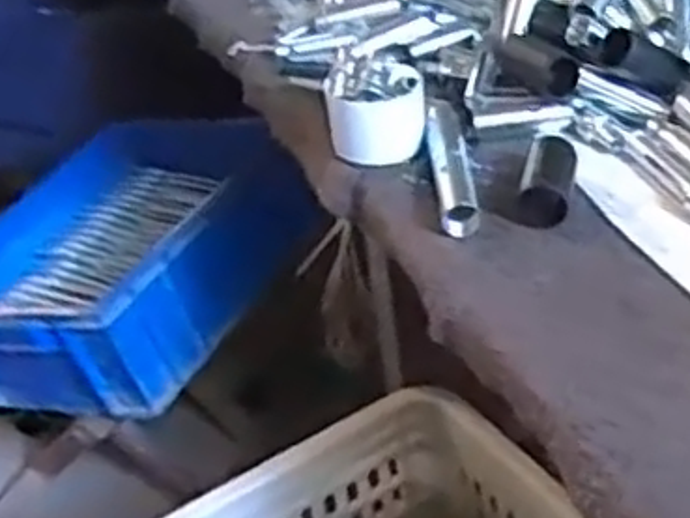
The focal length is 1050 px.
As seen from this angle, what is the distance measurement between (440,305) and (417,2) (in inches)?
13.43

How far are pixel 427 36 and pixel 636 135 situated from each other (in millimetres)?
217

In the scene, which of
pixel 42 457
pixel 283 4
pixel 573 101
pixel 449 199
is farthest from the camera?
pixel 42 457

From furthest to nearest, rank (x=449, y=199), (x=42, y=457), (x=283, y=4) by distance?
(x=42, y=457), (x=283, y=4), (x=449, y=199)

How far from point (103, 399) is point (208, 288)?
13.1cm

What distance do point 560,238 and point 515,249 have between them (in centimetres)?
2.9

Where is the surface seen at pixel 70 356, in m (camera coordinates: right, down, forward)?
(-0.231, 0.082, 0.992)

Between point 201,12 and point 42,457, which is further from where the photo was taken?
point 42,457

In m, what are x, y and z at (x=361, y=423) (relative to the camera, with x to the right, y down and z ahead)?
(0.017, 0.136, 0.902)

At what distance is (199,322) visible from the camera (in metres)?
1.029

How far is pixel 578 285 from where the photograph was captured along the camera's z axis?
1.980 ft

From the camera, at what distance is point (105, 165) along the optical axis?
1295 mm

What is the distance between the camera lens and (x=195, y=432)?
135.7cm

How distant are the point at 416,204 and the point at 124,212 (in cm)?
66.2

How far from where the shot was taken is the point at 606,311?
0.583 metres

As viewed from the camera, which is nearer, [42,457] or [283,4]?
[283,4]

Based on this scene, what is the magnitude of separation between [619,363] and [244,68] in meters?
0.456

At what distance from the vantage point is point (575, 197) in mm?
660

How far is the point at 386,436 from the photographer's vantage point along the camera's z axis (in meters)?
0.910

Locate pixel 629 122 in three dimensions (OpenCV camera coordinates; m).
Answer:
(0.198, -0.095, 0.711)

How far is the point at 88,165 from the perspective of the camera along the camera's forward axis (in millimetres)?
1277

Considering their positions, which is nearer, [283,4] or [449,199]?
[449,199]

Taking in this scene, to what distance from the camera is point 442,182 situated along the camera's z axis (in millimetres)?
666
